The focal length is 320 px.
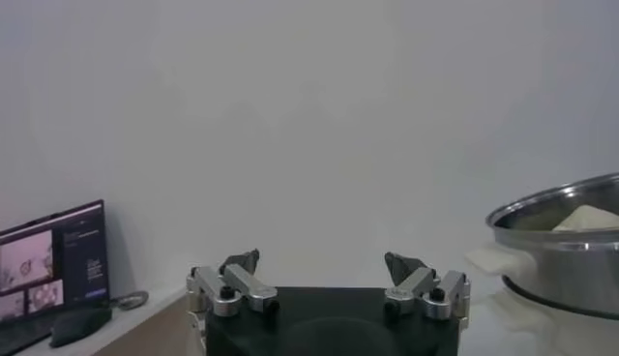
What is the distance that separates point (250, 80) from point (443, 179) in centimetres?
50.1

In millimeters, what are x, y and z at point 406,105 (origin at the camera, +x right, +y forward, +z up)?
(214, 702, 170)

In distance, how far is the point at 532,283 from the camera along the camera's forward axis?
31.8 cm

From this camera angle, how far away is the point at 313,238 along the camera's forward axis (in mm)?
741

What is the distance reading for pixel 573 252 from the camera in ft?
0.90

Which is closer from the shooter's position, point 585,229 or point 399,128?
point 585,229

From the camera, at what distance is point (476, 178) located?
676 millimetres

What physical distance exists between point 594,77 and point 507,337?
0.53 meters

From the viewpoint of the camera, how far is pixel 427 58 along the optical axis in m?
0.69

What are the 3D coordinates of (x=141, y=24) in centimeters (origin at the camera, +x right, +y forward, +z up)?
(-43.9, 82.7, 41.4)

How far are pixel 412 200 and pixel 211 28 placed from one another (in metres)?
0.64

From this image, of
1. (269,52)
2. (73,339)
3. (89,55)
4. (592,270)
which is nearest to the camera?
(592,270)

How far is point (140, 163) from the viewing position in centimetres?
82.4

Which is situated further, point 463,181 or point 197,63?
point 197,63

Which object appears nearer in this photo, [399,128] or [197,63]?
[399,128]

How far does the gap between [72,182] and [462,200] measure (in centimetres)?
99.5

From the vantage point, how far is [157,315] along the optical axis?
2.663ft

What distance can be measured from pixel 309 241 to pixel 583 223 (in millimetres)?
496

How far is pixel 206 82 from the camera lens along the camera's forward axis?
0.79 metres

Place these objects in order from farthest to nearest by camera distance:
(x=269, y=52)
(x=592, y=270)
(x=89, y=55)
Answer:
(x=89, y=55), (x=269, y=52), (x=592, y=270)

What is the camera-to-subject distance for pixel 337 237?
73.1 centimetres

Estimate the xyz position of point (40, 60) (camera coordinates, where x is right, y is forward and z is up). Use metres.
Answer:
(-0.753, 0.884, 0.342)

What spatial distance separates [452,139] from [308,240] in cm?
38.8
